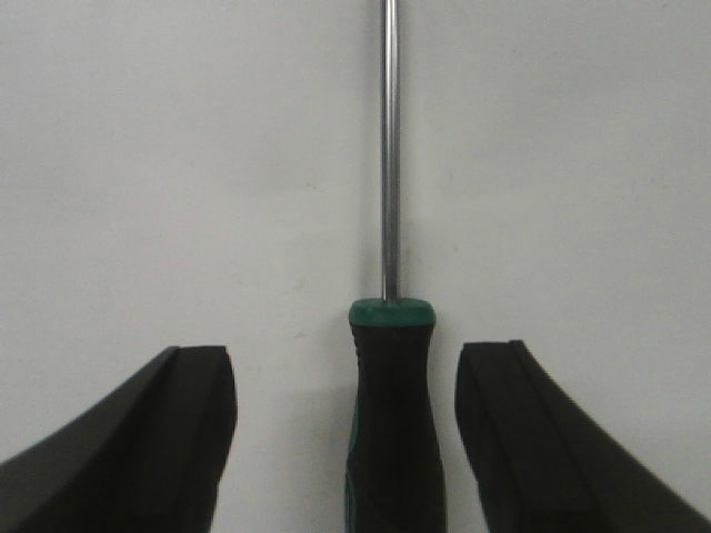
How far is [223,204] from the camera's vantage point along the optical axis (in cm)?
18.4

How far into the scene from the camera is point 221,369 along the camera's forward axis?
0.333 ft

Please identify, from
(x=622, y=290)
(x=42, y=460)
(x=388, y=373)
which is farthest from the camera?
(x=622, y=290)

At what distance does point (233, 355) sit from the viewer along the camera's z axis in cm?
18.7

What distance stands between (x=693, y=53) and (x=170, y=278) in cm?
18.4

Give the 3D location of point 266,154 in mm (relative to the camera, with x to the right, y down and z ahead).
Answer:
(-26, -29, 182)

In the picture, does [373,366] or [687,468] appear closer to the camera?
[373,366]

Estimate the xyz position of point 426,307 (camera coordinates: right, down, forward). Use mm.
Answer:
(24, 20, 164)

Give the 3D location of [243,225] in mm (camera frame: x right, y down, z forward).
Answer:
(-34, -5, 184)

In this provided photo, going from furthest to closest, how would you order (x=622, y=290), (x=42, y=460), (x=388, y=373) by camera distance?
(x=622, y=290) → (x=388, y=373) → (x=42, y=460)

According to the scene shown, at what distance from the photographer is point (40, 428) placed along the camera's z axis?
19.3 centimetres

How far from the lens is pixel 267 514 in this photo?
0.622 ft

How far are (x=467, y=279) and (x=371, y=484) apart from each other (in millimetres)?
70

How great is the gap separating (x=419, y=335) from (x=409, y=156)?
60 millimetres

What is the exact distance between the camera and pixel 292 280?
184mm

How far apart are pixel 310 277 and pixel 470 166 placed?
64 mm

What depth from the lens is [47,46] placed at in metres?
0.183

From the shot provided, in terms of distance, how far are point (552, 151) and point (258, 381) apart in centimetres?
12.4

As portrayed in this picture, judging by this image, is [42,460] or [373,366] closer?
[42,460]

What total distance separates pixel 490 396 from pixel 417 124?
11.0 centimetres

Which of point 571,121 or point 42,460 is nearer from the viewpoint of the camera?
point 42,460

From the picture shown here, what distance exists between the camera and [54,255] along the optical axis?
188 millimetres

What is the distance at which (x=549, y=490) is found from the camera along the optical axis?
70 millimetres
